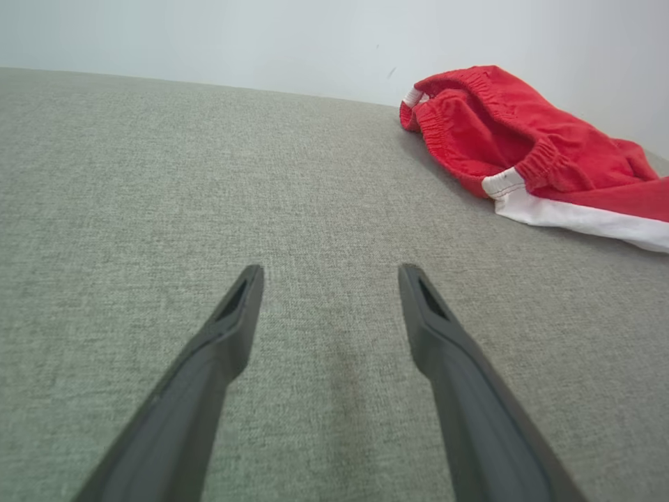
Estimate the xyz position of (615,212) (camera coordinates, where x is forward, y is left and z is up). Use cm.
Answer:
(22.1, -18.7, 2.6)

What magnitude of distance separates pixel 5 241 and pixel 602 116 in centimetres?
88.3

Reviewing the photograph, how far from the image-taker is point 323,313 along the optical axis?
0.145 metres

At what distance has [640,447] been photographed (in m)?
0.134

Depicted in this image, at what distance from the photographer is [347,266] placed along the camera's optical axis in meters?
0.167

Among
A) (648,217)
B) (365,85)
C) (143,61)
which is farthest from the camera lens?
(365,85)

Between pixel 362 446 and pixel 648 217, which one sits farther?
pixel 648 217

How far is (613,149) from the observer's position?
237 mm

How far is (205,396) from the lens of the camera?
2.66 inches

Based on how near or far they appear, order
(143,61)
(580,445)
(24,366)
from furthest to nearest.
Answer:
(143,61)
(580,445)
(24,366)

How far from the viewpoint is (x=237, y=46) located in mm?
465

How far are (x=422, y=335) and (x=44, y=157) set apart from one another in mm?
222

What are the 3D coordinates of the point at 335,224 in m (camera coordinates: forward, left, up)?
(0.189, 0.000, 0.015)

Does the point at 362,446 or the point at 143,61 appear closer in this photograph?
the point at 362,446

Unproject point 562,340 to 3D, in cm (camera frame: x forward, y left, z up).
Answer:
(16.5, -11.4, -4.5)

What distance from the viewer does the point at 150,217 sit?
0.533 feet

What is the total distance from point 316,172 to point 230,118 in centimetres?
9.3

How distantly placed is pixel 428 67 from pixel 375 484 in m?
0.582

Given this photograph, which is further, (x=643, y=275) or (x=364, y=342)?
(x=643, y=275)

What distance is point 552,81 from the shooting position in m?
0.592

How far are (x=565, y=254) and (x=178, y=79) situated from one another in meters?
0.514

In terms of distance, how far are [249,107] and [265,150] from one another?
0.079 meters

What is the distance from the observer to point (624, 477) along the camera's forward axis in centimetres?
12.5
